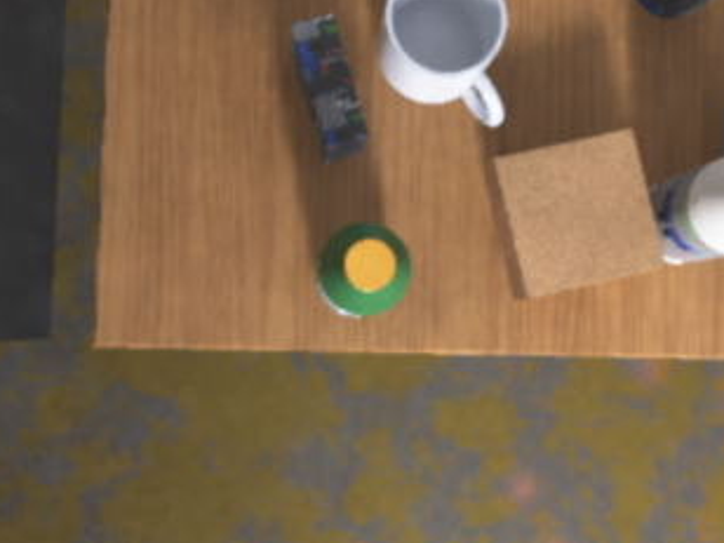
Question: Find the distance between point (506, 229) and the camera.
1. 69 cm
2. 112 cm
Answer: 1

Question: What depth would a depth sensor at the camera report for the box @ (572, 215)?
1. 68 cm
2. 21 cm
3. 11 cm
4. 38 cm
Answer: 1

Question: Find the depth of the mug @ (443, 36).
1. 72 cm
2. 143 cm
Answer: 1

